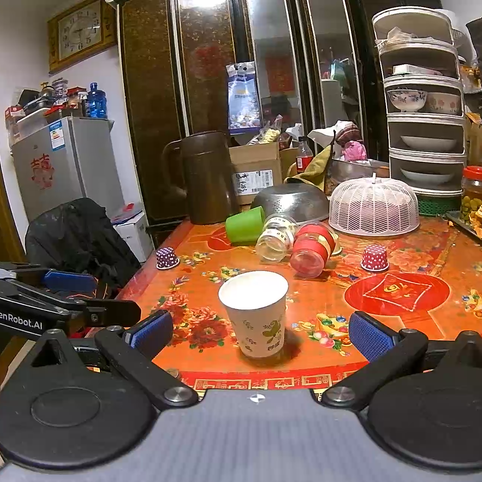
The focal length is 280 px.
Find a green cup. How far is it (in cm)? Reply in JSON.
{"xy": [245, 226], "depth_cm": 57.8}
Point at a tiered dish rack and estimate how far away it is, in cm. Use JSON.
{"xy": [437, 53], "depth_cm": 45.4}
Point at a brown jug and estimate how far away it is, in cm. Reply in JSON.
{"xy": [206, 162], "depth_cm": 73.1}
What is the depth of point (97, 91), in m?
1.503
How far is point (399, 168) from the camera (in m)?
0.709
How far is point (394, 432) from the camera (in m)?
0.040
